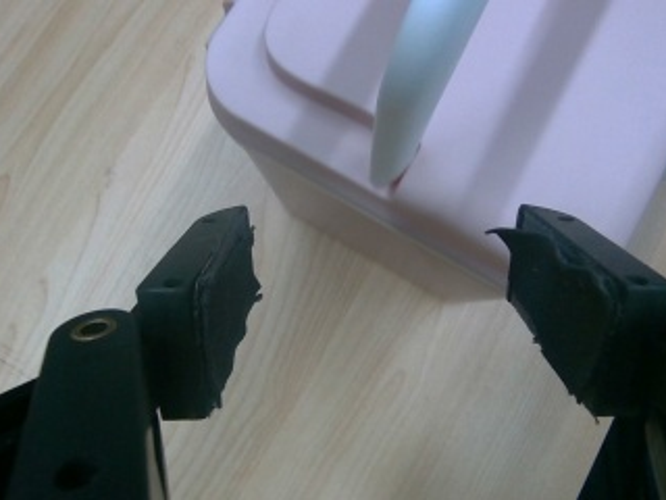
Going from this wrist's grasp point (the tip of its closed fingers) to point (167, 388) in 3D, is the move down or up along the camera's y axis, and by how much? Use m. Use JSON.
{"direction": "down", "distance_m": 0.029}

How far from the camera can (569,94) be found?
0.515 feet

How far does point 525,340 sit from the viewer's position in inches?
10.81

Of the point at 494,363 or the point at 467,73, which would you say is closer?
the point at 467,73

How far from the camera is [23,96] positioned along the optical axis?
31.8cm

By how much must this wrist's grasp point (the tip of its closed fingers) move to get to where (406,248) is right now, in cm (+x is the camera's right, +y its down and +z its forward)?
(2.2, 0.4, 8.4)

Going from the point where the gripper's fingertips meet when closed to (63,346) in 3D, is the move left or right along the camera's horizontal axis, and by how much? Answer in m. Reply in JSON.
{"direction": "left", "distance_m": 0.050}

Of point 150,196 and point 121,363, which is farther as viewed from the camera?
point 150,196

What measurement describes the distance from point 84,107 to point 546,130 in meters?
0.30

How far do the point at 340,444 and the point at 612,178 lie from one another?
8.15 inches

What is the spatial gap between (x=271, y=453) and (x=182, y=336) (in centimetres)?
22.3

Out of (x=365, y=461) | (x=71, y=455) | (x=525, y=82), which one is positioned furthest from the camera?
(x=365, y=461)

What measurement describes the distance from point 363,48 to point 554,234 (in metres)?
0.10

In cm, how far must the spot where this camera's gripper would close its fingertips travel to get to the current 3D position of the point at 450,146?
6.6

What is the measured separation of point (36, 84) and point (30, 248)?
11.6 centimetres

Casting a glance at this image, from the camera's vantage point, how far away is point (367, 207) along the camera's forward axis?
16.2 centimetres

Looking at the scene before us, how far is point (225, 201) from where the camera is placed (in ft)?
0.98

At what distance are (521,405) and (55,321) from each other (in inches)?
11.64

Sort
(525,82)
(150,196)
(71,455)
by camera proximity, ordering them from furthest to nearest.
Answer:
(150,196) → (525,82) → (71,455)

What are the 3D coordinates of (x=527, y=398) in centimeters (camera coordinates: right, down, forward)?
(11.9, 9.1, 27.0)

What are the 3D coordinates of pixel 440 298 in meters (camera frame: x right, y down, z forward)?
(0.067, 0.031, 0.280)

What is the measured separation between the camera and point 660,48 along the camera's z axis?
6.27 inches

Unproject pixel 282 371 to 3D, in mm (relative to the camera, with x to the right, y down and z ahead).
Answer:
(-31, 75, 279)

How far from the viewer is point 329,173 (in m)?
0.16

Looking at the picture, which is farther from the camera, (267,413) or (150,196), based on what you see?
(150,196)

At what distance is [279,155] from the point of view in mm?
165

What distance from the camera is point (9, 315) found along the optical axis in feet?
0.96
